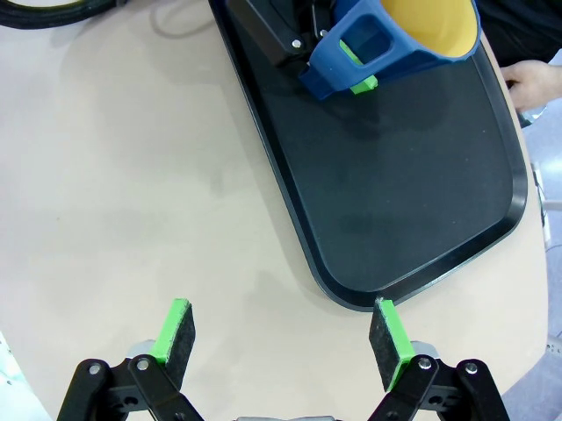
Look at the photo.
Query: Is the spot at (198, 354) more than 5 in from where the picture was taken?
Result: yes
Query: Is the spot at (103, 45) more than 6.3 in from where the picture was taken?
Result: yes
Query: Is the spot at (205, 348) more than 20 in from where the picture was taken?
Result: no
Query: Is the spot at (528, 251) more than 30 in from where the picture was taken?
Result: no
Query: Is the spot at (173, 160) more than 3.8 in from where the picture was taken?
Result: yes
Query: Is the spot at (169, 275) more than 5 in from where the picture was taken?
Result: yes
